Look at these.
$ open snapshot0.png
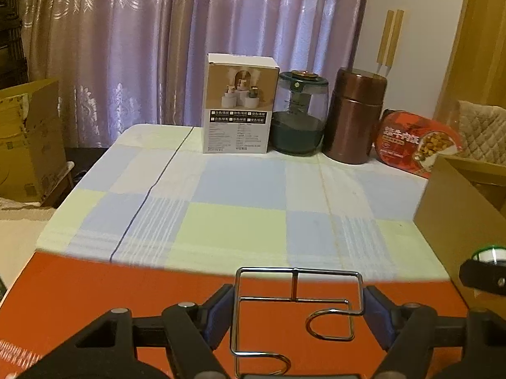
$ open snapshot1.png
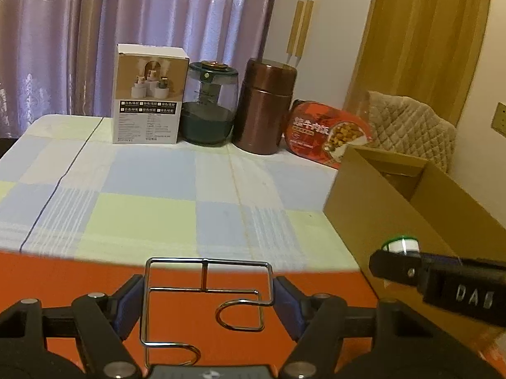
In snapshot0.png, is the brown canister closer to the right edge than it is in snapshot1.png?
yes

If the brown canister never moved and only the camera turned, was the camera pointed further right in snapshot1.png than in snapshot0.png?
yes

